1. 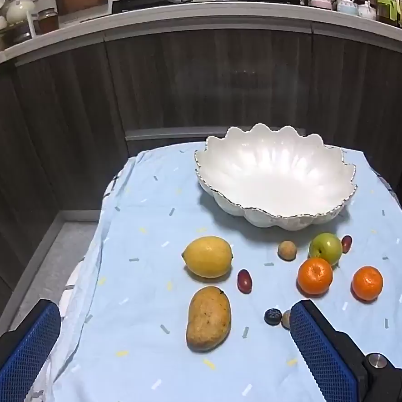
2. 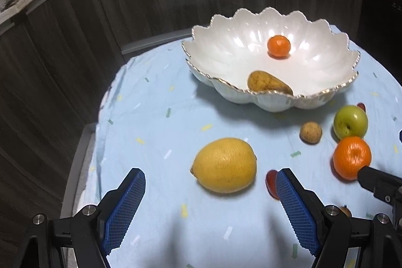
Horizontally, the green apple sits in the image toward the right.
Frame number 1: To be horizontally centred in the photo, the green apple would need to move left.
